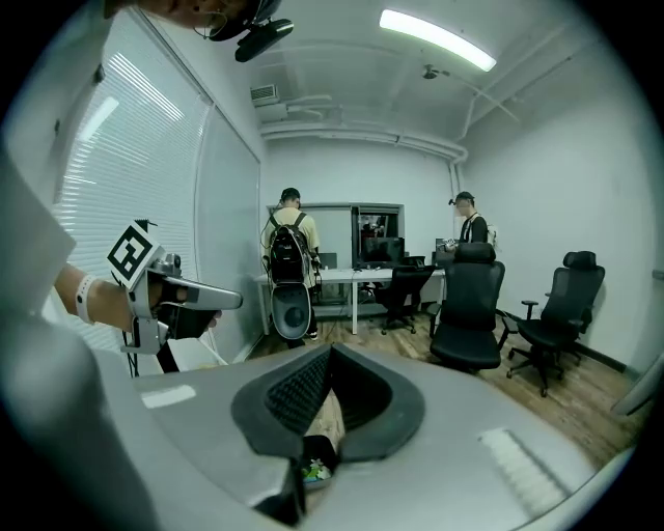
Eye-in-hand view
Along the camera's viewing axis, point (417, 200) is 240 cm out.
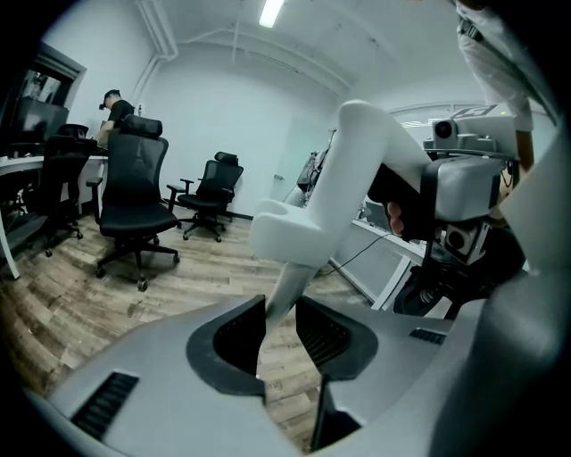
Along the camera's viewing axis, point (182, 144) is 181 cm out.
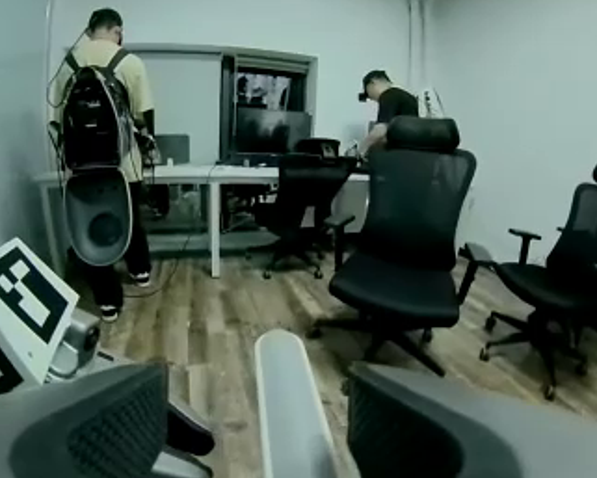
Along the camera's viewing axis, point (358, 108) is 265 cm out.
